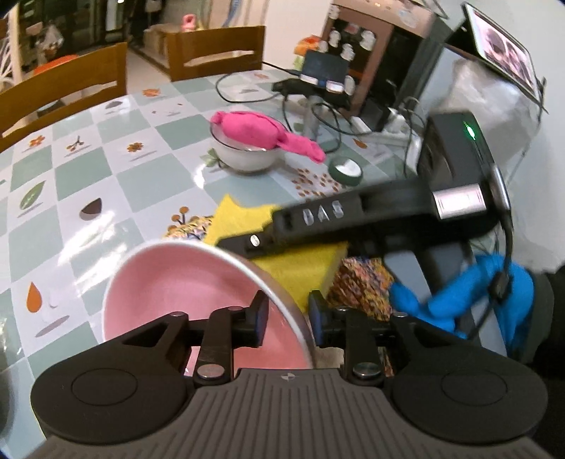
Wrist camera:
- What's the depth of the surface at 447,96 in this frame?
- 35.5cm
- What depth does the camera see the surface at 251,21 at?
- 188.1cm
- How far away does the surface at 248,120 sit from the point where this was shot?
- 33.0cm
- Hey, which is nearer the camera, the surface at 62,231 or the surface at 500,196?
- the surface at 500,196
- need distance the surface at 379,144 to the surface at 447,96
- 21.1cm
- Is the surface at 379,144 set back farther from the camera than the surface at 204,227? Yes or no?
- yes
